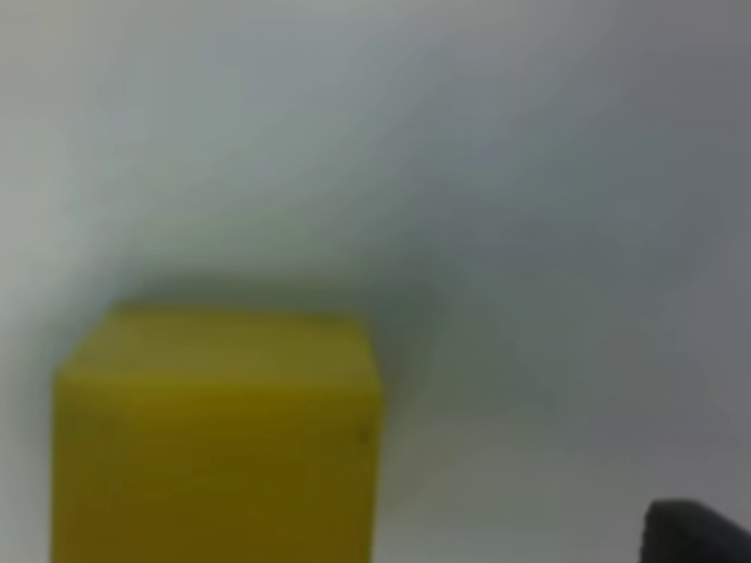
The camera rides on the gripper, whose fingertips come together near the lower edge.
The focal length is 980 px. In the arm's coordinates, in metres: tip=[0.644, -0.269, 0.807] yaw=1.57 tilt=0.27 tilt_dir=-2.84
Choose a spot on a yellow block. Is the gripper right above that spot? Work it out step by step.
Yellow block: pixel (215, 455)
Where the gripper would land: (269, 560)
Error right in the image ≈ -0.007 m
Error up in the image ≈ 0.013 m
Image right, in the arm's axes = (cos(yaw), sin(yaw)) = (cos(1.57), sin(1.57)) = (0.001, 1.000)
Image up, in the arm's axes = (-sin(yaw), cos(yaw)) = (-1.000, 0.001)
Move = error right · image right + error up · image up = -0.007 · (0.001, 1.000) + 0.013 · (-1.000, 0.001) = (-0.013, -0.007) m
New position = tip + move = (0.644, -0.269) + (-0.013, -0.007) = (0.631, -0.276) m
Distance to move = √((-0.013)² + (-0.007)²) = 0.015 m
Lined up (within 0.02 m)? 0.015 < 0.02, so yes
